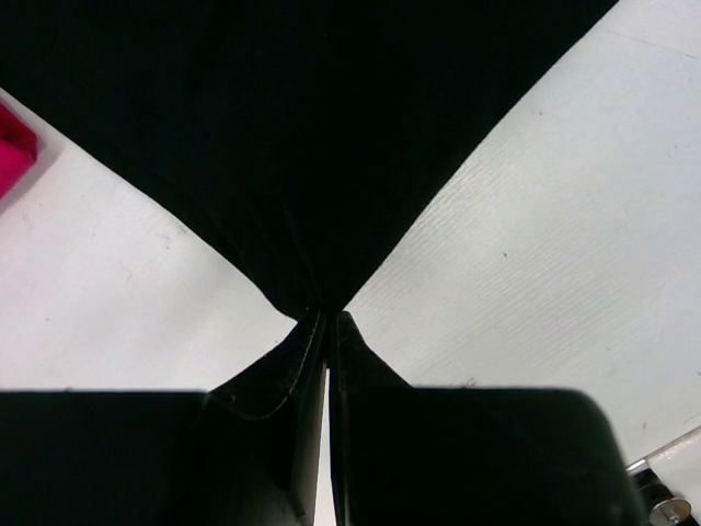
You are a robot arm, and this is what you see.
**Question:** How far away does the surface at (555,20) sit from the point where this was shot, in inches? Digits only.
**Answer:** 7.0

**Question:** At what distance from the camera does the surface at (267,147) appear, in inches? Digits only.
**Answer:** 7.8

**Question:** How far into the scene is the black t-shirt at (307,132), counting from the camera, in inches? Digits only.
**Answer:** 7.7

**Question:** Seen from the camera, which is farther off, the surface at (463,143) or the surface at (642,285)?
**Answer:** surface at (642,285)

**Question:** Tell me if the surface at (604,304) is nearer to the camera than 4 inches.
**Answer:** No

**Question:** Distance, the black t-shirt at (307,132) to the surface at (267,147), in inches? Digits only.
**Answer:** 0.8

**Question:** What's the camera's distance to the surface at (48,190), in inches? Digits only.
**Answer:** 8.1

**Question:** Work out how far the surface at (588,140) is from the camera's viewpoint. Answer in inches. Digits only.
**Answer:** 8.0

